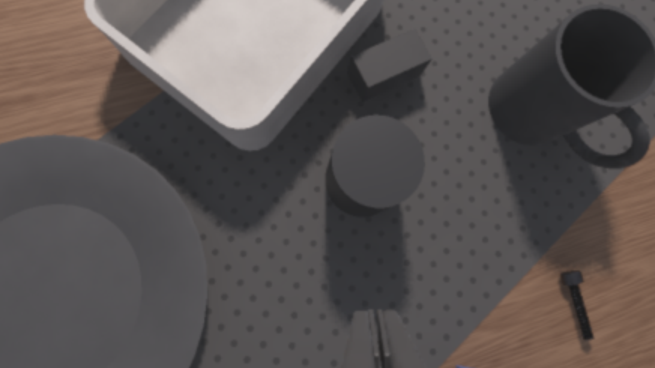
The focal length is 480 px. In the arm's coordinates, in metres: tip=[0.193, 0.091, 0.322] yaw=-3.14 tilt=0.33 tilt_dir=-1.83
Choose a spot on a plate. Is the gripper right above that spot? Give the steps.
Plate: at (29, 314)
Where the gripper would land: (325, 275)
Gap right in the image ≈ -0.196 m
Gap up in the image ≈ -0.024 m
Image right, in the arm's axes = (cos(yaw), sin(yaw)) = (cos(-3.14), sin(-3.14)) = (-1.000, -0.002)
Image up, in the arm's axes = (-sin(yaw), cos(yaw)) = (0.002, -1.000)
Move = gap right * image right + gap up * image up = -0.196 * (-1.000, -0.002) + (-0.024) * (0.002, -1.000) = (0.196, 0.024) m
Target = tip + move = (0.193, 0.091) + (0.196, 0.024) = (0.389, 0.115) m
Length of the move = sqrt(0.196^2 + 0.024^2) = 0.197 m
Lined up (within 0.02 m)? 0.197 >= 0.02, so no
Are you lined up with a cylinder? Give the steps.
Cylinder: at (374, 165)
Where the gripper would land: (325, 275)
Gap right in the image ≈ 0.025 m
Gap up in the image ≈ 0.065 m
Image right, in the arm's axes = (cos(yaw), sin(yaw)) = (cos(-3.14), sin(-3.14)) = (-1.000, -0.002)
Image up, in the arm's axes = (-sin(yaw), cos(yaw)) = (0.002, -1.000)
Move = gap right * image right + gap up * image up = 0.025 * (-1.000, -0.002) + 0.065 * (0.002, -1.000) = (-0.025, -0.065) m
Target = tip + move = (0.193, 0.091) + (-0.025, -0.065) = (0.168, 0.026) m
Length of the move = sqrt((-0.025)^2 + (-0.065)^2) = 0.070 m
Lined up (within 0.02 m)? 0.070 >= 0.02, so no
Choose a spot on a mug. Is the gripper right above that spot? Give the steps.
Mug: at (597, 65)
Where the gripper would land: (325, 275)
Gap right in the image ≈ 0.191 m
Gap up in the image ≈ 0.144 m
Image right, in the arm's axes = (cos(yaw), sin(yaw)) = (cos(-3.14), sin(-3.14)) = (-1.000, -0.002)
Image up, in the arm's axes = (-sin(yaw), cos(yaw)) = (0.002, -1.000)
Move = gap right * image right + gap up * image up = 0.191 * (-1.000, -0.002) + 0.144 * (0.002, -1.000) = (-0.191, -0.144) m
Target = tip + move = (0.193, 0.091) + (-0.191, -0.144) = (0.002, -0.053) m
Length of the move = sqrt((-0.191)^2 + (-0.144)^2) = 0.239 m
Lined up (within 0.02 m)? 0.239 >= 0.02, so no
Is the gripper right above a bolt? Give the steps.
Bolt: at (577, 298)
Where the gripper would land: (325, 275)
Gap right in the image ≈ 0.182 m
Gap up in the image ≈ -0.017 m
Image right, in the arm's axes = (cos(yaw), sin(yaw)) = (cos(-3.14), sin(-3.14)) = (-1.000, -0.002)
Image up, in the arm's axes = (-sin(yaw), cos(yaw)) = (0.002, -1.000)
Move = gap right * image right + gap up * image up = 0.182 * (-1.000, -0.002) + (-0.017) * (0.002, -1.000) = (-0.182, 0.017) m
Target = tip + move = (0.193, 0.091) + (-0.182, 0.017) = (0.011, 0.108) m
Length of the move = sqrt((-0.182)^2 + 0.017^2) = 0.183 m
Lined up (within 0.02 m)? 0.183 >= 0.02, so no
